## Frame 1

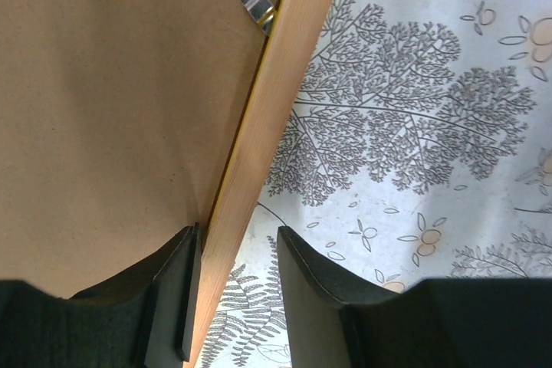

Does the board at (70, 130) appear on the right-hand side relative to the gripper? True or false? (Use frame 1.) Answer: false
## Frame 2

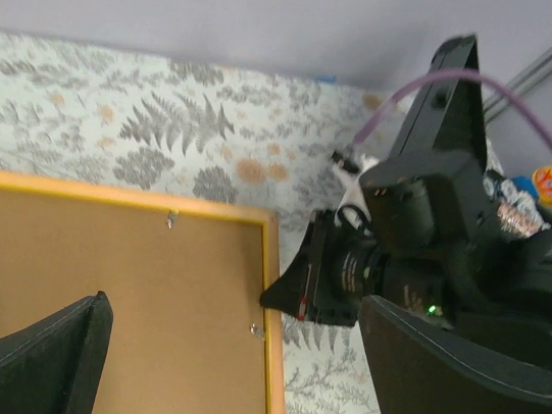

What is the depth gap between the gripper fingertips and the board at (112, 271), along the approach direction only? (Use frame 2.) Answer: 0.171 meters
